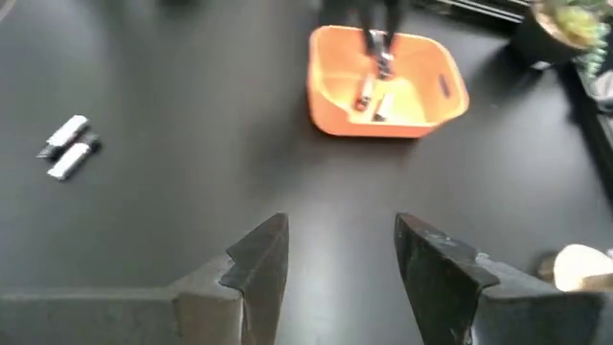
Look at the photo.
[request] Tell me whether the small battery seen at (67,134) sits left of the fingers. Write 1 for yes and 0 for no.
[reply] 1
[request] How far in front of the end effector tip, along its axis, is the small battery seen at (67,134) in inches?
[reply] Something like 6.3 in.
